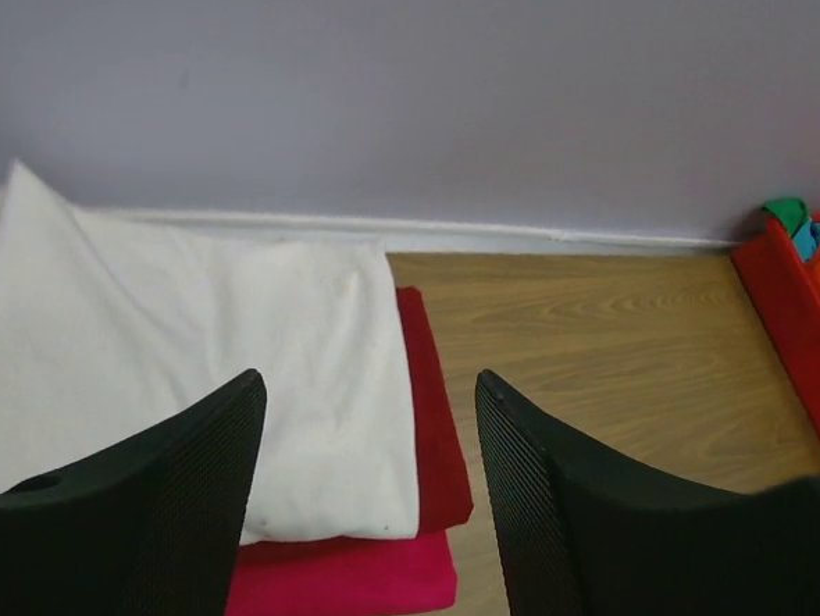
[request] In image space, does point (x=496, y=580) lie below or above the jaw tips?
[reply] below
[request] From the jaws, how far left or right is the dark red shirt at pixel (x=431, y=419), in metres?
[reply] right by 0.04 m
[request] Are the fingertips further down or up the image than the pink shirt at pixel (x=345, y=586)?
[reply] up
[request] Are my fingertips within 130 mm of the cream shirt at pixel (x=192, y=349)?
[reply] no
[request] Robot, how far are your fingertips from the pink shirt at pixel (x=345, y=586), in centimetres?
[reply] 25 cm
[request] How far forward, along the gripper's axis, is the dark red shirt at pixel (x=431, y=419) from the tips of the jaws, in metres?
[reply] 0.11 m
